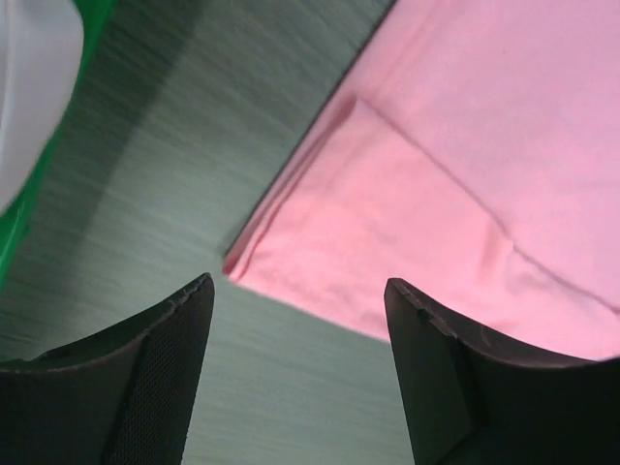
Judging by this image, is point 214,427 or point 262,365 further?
point 214,427

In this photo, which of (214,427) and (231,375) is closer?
(231,375)

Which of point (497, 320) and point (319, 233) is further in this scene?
point (497, 320)

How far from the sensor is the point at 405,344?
0.396 ft

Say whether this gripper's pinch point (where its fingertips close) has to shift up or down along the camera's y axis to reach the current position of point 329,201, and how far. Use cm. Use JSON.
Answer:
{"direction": "up", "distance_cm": 3.8}

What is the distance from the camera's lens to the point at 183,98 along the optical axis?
176 mm

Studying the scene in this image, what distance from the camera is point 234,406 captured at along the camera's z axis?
0.300 m

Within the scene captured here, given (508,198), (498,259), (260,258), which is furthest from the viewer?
(498,259)

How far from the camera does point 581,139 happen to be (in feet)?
0.789

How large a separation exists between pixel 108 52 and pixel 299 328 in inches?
7.79

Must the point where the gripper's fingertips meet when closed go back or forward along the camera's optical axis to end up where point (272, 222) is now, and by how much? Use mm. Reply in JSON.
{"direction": "forward", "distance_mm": 71}

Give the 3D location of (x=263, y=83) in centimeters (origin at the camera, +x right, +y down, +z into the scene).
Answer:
(-2.3, -7.2, 18.1)

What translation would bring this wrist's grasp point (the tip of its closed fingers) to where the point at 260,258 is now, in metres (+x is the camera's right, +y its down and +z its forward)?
(-0.027, -0.004, 0.081)

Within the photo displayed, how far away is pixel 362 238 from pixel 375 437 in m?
0.240

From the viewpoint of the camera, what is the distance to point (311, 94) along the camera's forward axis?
188mm

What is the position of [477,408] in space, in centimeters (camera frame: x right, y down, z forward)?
(3.2, 3.3, 7.3)

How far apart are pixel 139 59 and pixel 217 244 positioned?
101mm

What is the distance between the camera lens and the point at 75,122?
17.1cm

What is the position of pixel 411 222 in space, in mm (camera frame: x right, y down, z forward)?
(64, -8, 244)

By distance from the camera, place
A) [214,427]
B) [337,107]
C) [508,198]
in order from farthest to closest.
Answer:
[214,427], [508,198], [337,107]

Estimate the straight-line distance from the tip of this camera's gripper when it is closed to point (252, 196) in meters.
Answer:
0.077

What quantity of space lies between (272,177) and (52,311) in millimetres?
150

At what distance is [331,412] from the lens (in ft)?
1.096

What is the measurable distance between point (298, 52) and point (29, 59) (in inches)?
4.57

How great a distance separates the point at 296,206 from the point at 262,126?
0.165 ft

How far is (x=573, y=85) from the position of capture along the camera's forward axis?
0.718ft

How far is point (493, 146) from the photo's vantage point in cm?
22.8
